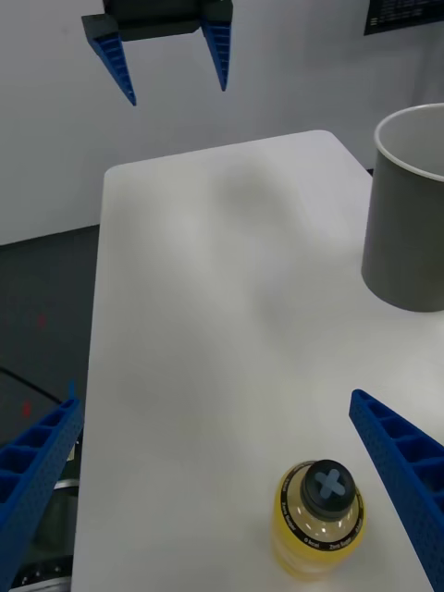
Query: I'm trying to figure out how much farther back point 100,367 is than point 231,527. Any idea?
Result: 14.3 centimeters
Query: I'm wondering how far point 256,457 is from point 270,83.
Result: 176.7 centimeters
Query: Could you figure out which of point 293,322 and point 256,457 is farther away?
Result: Point 293,322
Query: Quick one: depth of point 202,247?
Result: 69.4 centimeters
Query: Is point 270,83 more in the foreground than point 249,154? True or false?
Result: False
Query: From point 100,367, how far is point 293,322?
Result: 29.4 centimeters
